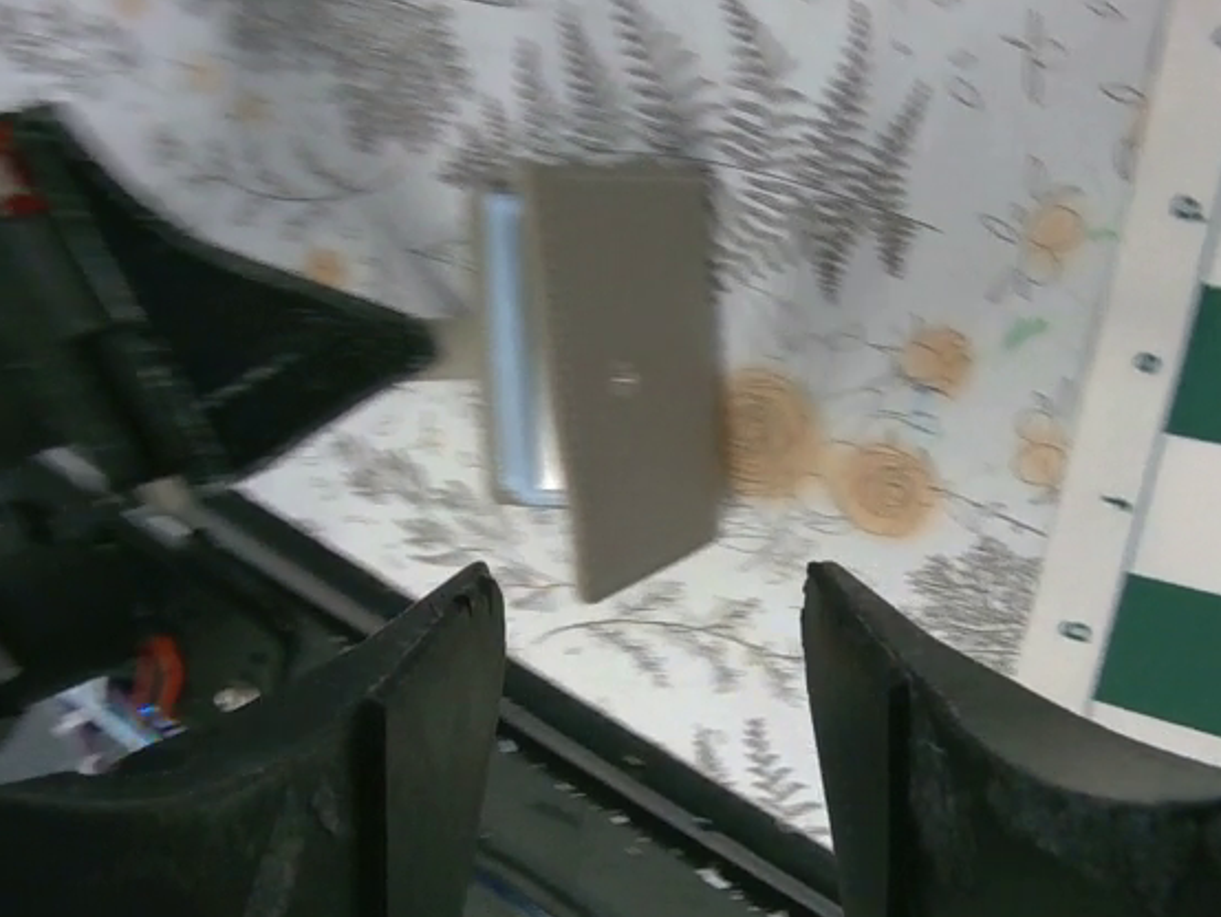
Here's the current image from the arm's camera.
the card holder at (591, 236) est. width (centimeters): 8
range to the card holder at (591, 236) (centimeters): 25
